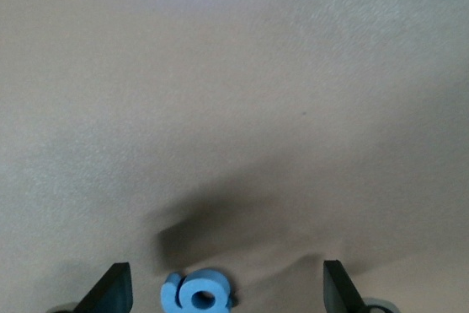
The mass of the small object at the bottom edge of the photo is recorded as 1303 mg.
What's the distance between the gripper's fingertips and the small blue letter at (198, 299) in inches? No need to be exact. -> 1 inch
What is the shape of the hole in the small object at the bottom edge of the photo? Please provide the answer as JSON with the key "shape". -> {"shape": "round"}
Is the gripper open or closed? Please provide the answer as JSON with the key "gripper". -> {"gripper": "open"}
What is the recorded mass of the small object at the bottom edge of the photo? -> Its recorded mass is 1303 mg.
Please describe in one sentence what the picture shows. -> The picture shows a plain greyish surface with soft shadows, and a small blue object with a hole in it lying at the bottom edge between two black gripper fingers.
